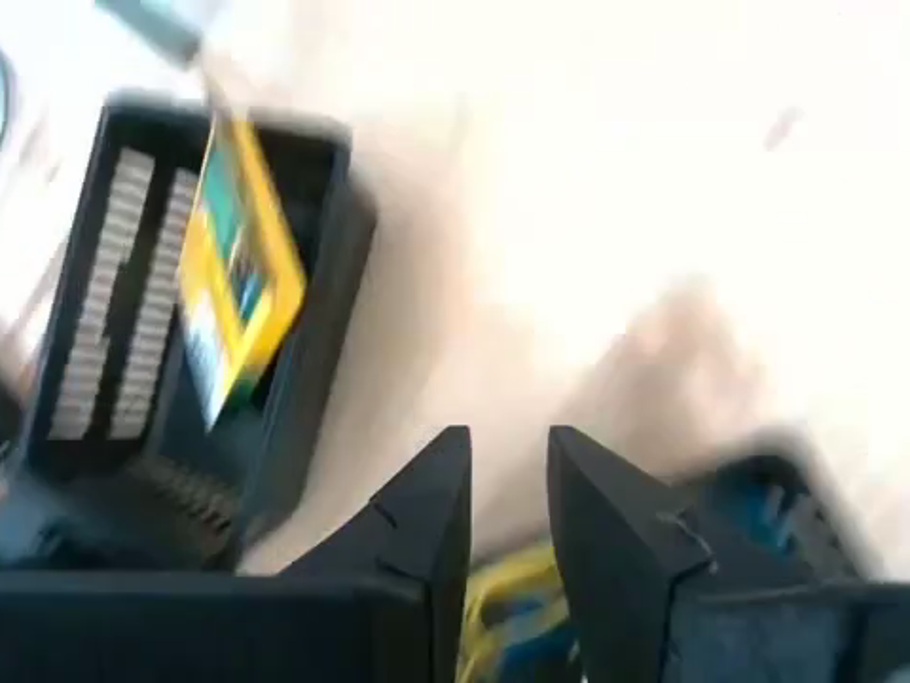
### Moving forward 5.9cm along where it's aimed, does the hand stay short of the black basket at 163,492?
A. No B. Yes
B.

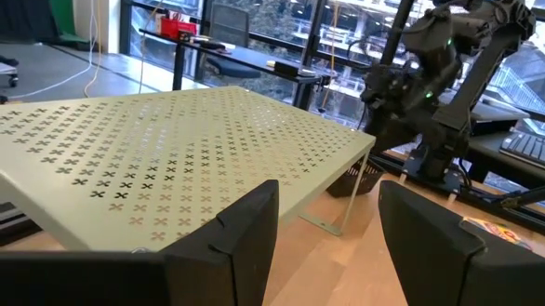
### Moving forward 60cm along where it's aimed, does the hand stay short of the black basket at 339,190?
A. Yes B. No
B.

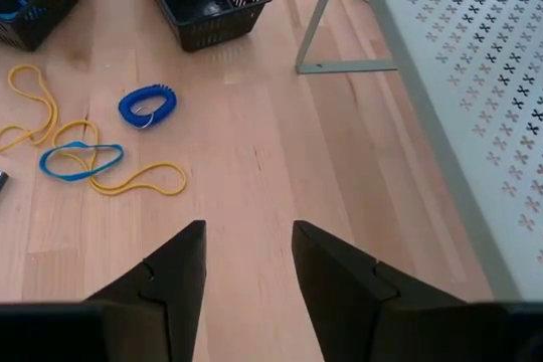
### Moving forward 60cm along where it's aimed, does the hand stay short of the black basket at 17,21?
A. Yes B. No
B.

